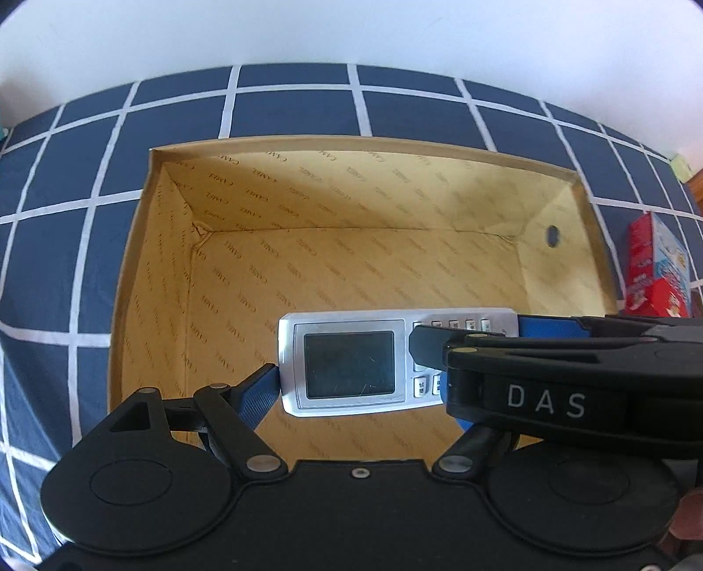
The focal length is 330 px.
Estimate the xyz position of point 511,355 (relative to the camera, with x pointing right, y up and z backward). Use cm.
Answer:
(4.0, -1.6, -7.7)

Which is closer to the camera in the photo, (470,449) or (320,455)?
(470,449)

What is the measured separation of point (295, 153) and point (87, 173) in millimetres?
287

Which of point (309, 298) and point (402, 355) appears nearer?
point (402, 355)

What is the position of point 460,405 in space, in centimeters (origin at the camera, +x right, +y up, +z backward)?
(3.0, -3.2, -8.6)

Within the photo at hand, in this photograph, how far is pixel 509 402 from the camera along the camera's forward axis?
0.073 m

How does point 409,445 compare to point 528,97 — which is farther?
point 528,97

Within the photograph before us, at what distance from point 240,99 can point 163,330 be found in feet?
0.927

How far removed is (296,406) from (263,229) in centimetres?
17.8

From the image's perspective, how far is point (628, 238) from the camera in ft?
1.118

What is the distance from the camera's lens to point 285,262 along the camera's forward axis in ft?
0.852

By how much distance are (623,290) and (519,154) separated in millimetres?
219

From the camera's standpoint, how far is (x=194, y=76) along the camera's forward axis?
324 mm

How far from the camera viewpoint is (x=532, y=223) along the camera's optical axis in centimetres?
26.3

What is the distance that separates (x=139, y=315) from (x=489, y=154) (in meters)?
0.249

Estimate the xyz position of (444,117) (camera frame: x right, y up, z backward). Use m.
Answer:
(0.107, 0.213, -0.350)

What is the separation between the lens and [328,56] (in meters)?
0.339

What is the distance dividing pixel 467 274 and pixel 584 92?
1.435 ft

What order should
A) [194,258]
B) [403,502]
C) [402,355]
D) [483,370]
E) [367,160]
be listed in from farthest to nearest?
1. [194,258]
2. [367,160]
3. [402,355]
4. [483,370]
5. [403,502]

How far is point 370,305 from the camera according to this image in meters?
0.257

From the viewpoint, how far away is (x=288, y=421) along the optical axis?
0.224 meters

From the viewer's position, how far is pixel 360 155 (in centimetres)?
20.5

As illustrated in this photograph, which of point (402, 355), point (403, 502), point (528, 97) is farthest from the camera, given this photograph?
point (528, 97)
